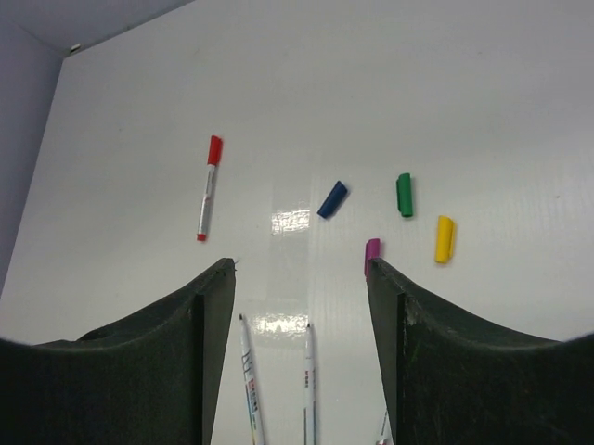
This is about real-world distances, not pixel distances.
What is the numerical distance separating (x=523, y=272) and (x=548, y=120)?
0.136 metres

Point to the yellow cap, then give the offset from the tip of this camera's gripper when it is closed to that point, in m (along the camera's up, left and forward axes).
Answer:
(445,237), offset (0.007, -0.126, 0.170)

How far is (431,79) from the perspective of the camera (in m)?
0.375

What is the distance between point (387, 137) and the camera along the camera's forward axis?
37.9 cm

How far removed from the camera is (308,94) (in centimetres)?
44.2

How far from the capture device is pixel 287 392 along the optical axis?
1.154 ft

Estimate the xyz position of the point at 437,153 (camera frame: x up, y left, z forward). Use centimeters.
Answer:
(7.1, -13.0, 35.0)

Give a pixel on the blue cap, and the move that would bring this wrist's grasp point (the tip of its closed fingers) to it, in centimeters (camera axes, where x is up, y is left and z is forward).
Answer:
(333, 198), offset (4.5, -3.3, 22.9)

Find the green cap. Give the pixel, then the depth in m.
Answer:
(404, 194), 0.345 m

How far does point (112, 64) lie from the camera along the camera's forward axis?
0.670 meters

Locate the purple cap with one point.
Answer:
[371, 255]

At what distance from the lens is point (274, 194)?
42.4 cm

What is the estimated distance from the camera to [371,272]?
14.1 centimetres

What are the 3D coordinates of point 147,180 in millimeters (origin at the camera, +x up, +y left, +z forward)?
(69, 230, 534)

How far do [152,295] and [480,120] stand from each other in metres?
0.424

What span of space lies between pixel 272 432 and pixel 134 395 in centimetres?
33.1

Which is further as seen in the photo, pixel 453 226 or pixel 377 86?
pixel 377 86

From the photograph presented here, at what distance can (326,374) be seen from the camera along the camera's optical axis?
0.340 m

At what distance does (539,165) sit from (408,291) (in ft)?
0.903

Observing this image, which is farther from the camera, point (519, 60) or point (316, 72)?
point (316, 72)

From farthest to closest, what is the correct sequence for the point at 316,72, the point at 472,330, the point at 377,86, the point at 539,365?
the point at 316,72 → the point at 377,86 → the point at 472,330 → the point at 539,365
